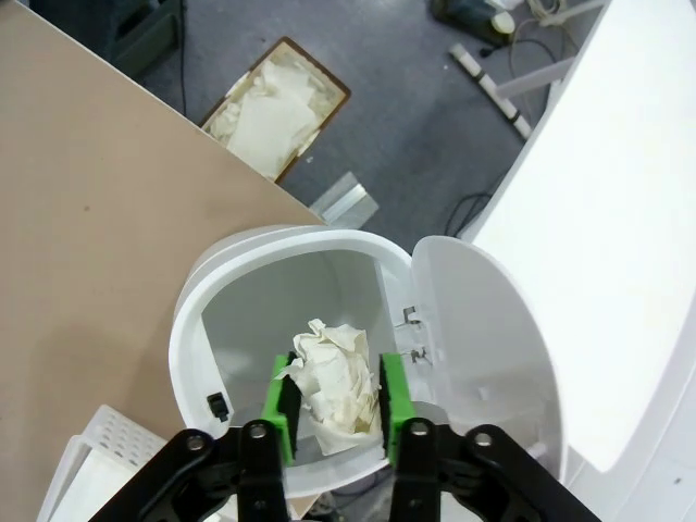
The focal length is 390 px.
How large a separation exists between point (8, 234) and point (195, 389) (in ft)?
0.71

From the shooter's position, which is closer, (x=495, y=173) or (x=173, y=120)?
(x=173, y=120)

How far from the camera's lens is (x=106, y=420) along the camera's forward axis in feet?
0.79

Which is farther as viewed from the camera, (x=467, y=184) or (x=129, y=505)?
(x=467, y=184)

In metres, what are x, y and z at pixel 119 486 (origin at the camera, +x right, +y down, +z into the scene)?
(-0.202, 0.191, 0.269)

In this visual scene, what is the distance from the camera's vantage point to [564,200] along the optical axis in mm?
412

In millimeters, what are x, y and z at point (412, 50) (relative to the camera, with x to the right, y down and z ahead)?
(225, -766, 1223)

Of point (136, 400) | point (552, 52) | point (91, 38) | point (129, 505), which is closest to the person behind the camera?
point (129, 505)

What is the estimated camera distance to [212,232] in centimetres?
27.8

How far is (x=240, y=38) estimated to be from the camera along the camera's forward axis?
102.4 centimetres

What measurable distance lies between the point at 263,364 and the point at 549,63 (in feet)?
5.93

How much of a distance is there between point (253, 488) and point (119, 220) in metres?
0.24

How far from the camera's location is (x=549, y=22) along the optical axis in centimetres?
140.2

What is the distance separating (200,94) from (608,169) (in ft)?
3.40

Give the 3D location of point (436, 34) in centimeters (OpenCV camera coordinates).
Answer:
(32.5, -86.5, 124.9)

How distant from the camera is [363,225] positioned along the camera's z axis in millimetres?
1240

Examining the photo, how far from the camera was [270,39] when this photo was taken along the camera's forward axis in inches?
41.54

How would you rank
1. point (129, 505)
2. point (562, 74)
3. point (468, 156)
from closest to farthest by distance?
point (129, 505), point (562, 74), point (468, 156)

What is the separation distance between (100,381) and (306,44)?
1154 millimetres

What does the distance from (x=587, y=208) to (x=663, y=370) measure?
1.544ft

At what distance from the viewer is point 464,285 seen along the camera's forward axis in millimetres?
143

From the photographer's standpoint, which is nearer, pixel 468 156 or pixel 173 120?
pixel 173 120

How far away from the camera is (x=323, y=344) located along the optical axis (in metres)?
0.14
